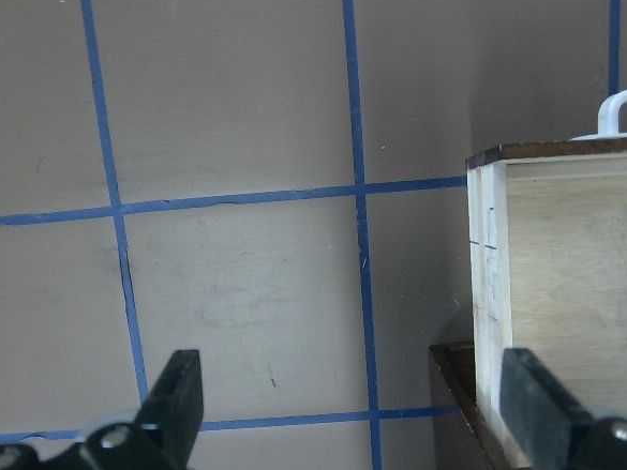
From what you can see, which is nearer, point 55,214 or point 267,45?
point 267,45

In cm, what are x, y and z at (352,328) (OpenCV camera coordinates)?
(3.9, 9.4, 50.7)

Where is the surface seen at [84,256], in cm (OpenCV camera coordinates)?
(-22.9, 2.1, 50.0)

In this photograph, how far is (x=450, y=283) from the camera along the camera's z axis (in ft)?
1.63

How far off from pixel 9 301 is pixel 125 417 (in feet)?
0.55

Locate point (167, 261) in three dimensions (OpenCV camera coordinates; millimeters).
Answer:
(-145, 27, 499)

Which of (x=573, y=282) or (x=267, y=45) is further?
(x=267, y=45)

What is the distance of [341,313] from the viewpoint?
504 millimetres

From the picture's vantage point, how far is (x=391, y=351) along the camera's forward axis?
20.06 inches

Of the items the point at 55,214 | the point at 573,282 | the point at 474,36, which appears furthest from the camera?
the point at 55,214

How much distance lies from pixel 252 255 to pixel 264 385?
0.14 metres

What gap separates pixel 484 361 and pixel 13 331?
45.9cm

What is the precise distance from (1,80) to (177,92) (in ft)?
0.55

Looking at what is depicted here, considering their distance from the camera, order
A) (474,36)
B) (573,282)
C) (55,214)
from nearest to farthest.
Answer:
(573,282)
(474,36)
(55,214)

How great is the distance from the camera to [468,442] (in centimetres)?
36.6

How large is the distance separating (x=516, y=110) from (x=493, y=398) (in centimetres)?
26.6

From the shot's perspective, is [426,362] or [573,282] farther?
[426,362]

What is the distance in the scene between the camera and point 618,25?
1.485 feet

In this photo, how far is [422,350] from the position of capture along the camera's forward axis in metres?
0.51

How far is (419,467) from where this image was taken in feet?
1.75

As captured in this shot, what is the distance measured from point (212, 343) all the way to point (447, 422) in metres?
0.24

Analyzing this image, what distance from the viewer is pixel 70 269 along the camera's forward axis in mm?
503

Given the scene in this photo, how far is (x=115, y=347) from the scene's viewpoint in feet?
1.69
